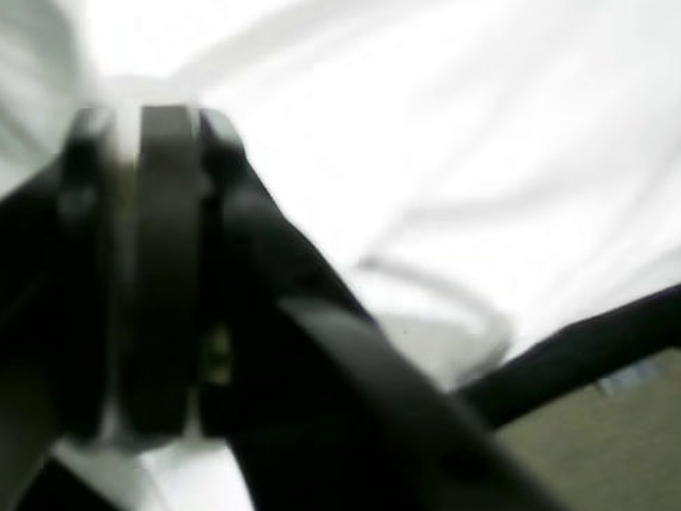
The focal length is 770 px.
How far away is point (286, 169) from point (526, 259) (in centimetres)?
5.7

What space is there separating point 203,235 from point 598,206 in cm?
11.8

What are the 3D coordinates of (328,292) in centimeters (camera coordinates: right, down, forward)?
(-0.2, 0.4, 8.2)

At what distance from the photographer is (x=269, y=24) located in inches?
6.47

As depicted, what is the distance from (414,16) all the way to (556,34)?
30 mm

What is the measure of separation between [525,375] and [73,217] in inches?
5.38

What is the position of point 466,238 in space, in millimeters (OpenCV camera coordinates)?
(26, -4, 183)

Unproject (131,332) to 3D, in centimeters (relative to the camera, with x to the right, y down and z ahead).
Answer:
(-2.5, 0.9, 8.9)

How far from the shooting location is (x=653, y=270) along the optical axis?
189mm

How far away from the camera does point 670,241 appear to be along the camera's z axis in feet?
0.614

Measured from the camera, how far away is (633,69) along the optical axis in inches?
7.01

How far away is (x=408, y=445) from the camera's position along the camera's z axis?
6.4 cm

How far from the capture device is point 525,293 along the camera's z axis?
0.618 ft

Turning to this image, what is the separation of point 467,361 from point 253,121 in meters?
0.075

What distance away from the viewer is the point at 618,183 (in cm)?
18.4

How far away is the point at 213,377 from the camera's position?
95mm

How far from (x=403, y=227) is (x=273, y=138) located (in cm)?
3.5

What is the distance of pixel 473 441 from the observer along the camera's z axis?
0.068m
